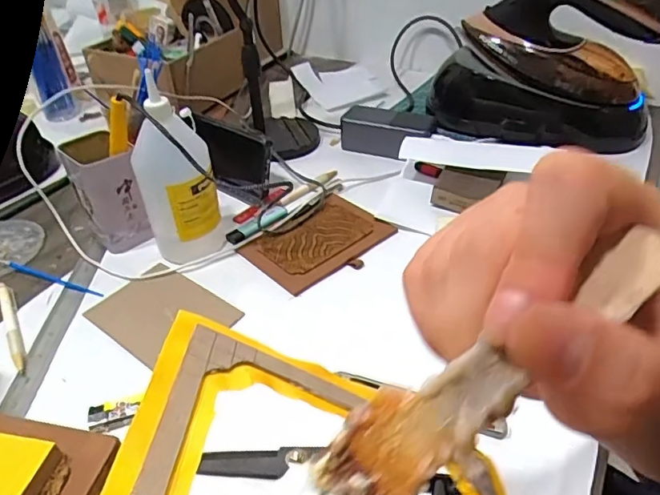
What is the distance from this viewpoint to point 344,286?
1.805ft

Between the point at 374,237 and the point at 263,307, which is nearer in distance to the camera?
the point at 263,307

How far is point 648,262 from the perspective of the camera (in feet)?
0.443

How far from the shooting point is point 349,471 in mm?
130

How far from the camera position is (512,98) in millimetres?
788

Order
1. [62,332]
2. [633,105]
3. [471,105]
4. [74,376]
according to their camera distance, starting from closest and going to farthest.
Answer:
[74,376] < [62,332] < [633,105] < [471,105]

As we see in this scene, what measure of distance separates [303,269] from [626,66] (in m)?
0.637

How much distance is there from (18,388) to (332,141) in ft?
1.726

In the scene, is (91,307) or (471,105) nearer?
(91,307)

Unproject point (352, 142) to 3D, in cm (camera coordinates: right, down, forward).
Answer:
(3.3, -15.5, 77.5)

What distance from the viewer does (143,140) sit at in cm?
51.2

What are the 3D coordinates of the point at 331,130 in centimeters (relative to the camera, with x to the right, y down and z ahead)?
(0.2, -18.5, 82.4)

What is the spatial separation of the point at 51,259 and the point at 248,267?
238 millimetres

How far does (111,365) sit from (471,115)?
26.13 inches

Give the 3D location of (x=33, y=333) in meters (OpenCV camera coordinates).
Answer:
(-0.291, 0.085, 0.514)

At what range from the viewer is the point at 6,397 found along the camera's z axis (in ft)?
1.510

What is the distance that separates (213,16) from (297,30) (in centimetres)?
27.8

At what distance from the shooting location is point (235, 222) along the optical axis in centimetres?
64.6

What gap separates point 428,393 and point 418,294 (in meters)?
0.038

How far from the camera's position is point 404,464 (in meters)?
0.129

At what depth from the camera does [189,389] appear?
0.543ft

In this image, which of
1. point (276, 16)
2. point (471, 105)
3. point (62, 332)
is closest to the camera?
point (62, 332)
